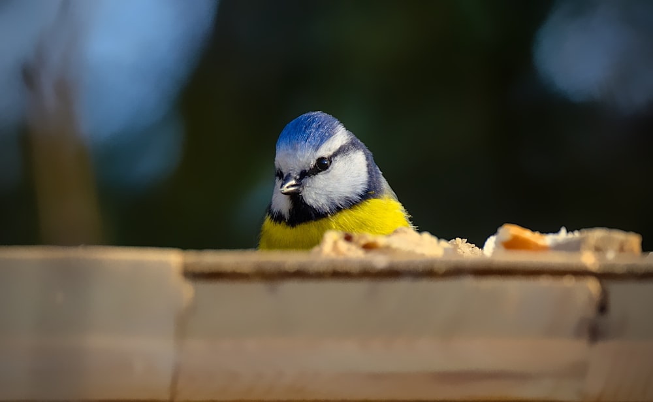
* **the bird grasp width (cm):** 4.5
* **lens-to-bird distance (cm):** 28.8
